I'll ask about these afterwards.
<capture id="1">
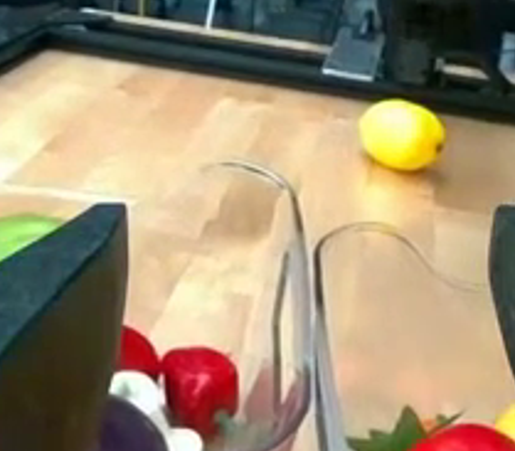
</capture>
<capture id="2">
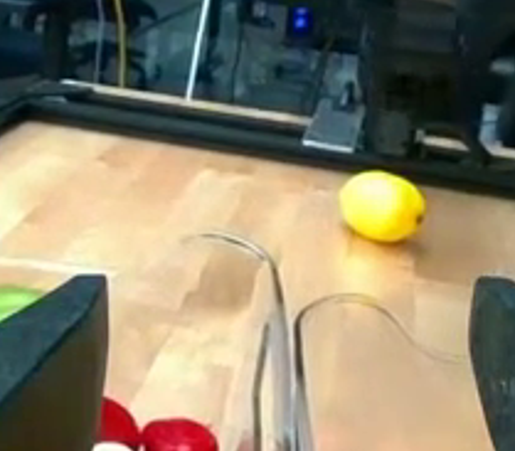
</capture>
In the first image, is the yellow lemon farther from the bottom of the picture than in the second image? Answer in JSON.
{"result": "yes"}
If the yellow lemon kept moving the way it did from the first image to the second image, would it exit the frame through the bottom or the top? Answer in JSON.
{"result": "the bottom"}
